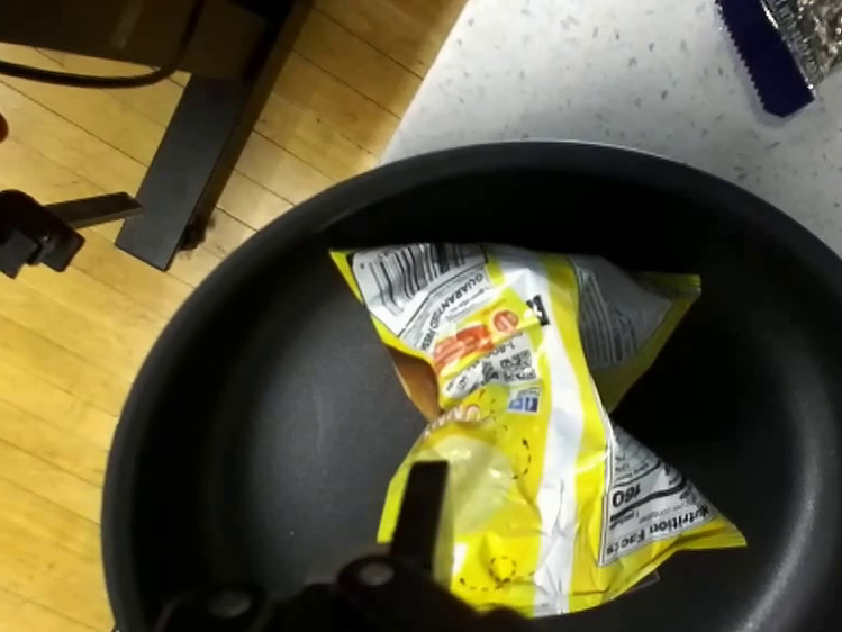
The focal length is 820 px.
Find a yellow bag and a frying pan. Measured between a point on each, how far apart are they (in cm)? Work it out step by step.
Yellow bag: at (541, 450), depth ≈ 23.6 cm
Frying pan: at (299, 427), depth ≈ 31.0 cm
Difference across the image ≈ 8.9 cm
Depth difference = 31.0 - 23.6 = 7.4 cm
Total distance = √(difference across the image² + depth difference²) = √(8.9² + 7.4²) = 11.6 cm
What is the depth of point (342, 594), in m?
0.110
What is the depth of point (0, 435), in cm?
120.9
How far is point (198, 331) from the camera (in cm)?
24.4
